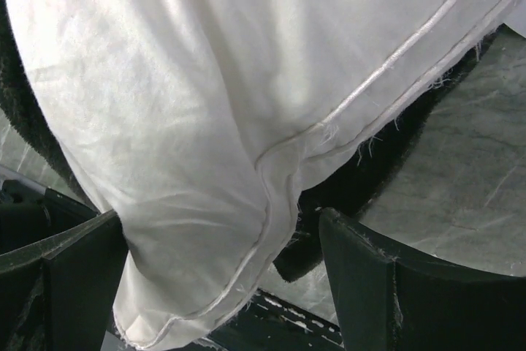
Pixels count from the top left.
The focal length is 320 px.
the white tag horizontal offset from tool tip = 19 cm right
fingertips to the white tag along approach axis = 12 cm
tool tip to the white pillow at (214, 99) = 6 cm
